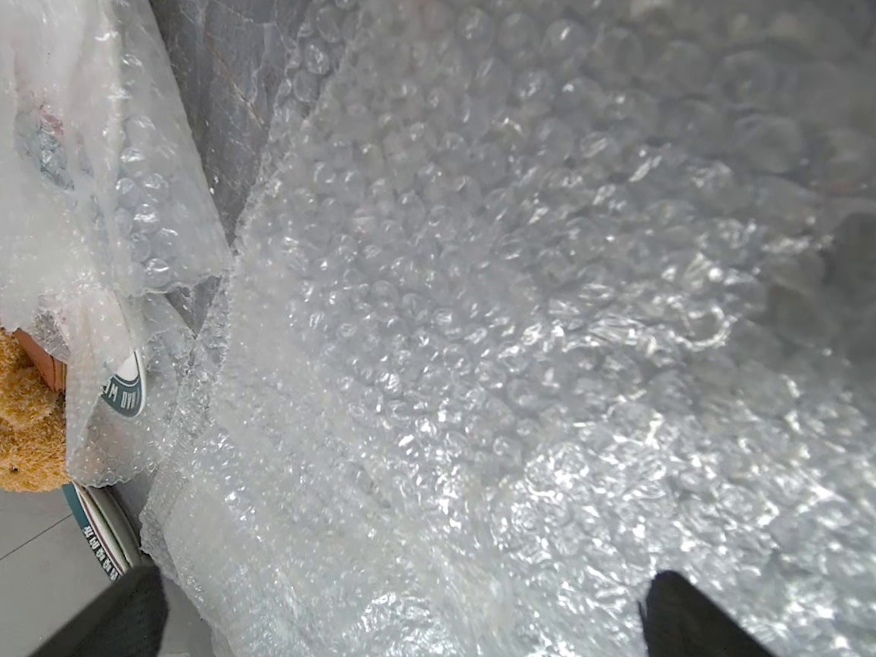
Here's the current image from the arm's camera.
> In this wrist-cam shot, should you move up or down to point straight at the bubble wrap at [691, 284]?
up
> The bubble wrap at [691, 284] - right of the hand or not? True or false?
True
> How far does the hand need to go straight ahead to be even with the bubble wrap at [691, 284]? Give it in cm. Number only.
3.9
